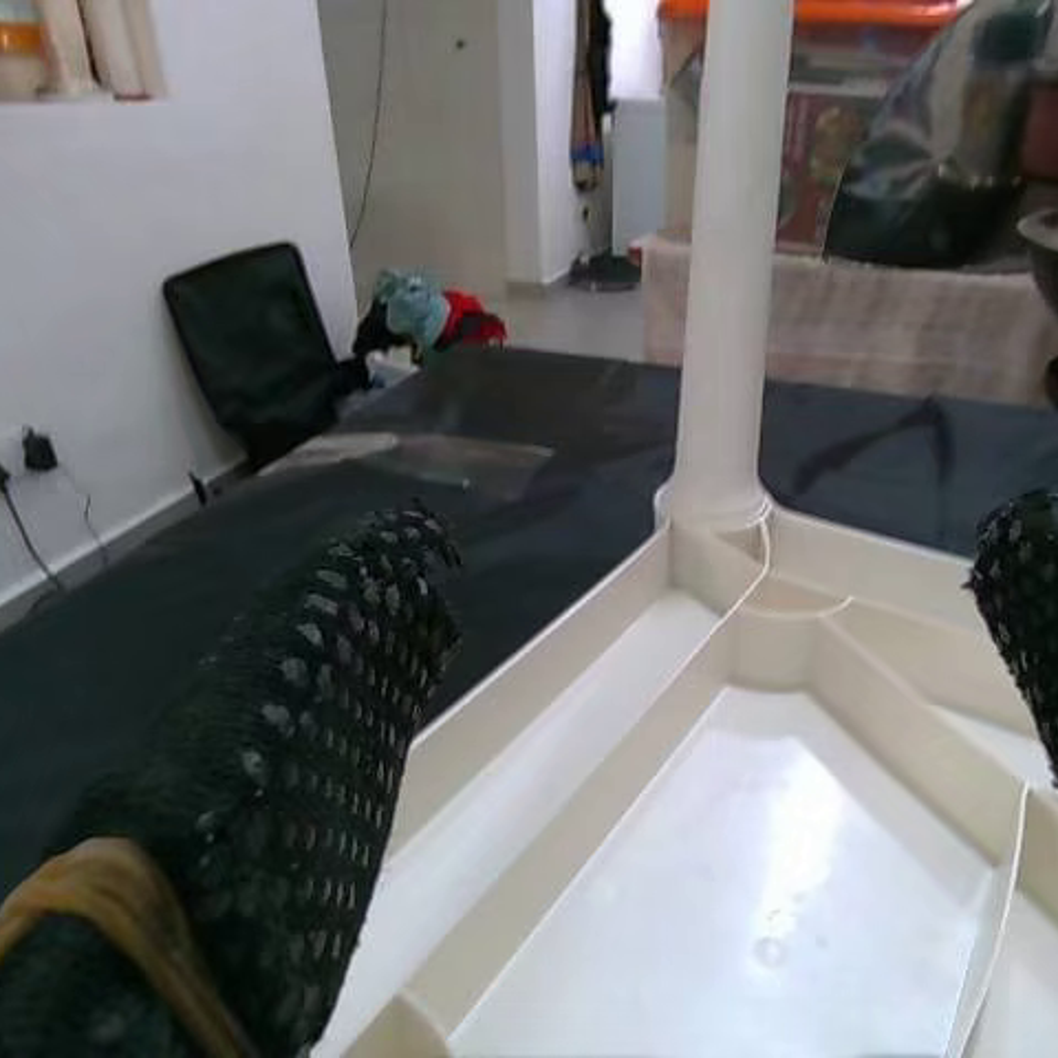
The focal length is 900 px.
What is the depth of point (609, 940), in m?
0.232
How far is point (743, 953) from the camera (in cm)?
23.2
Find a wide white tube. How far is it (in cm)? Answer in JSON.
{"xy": [715, 490], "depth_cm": 37.8}
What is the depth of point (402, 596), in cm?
8.7
